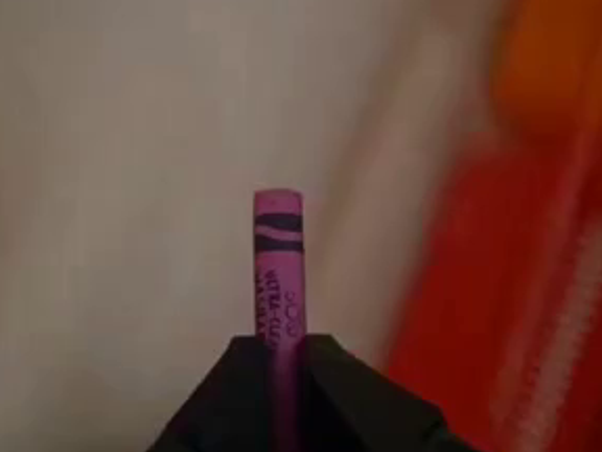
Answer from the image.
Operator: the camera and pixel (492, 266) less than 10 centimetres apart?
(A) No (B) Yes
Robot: A
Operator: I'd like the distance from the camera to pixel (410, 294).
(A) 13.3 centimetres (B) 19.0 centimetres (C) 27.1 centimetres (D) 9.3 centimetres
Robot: C
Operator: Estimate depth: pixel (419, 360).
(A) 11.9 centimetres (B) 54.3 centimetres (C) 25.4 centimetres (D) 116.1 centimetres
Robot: C
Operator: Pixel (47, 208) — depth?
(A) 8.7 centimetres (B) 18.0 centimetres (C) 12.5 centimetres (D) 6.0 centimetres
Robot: B
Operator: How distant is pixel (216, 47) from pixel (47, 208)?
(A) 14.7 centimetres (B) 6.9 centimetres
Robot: B
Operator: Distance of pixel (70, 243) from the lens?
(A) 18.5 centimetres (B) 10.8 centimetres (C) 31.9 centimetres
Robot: A
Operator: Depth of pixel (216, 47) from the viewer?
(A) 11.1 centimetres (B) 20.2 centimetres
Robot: B
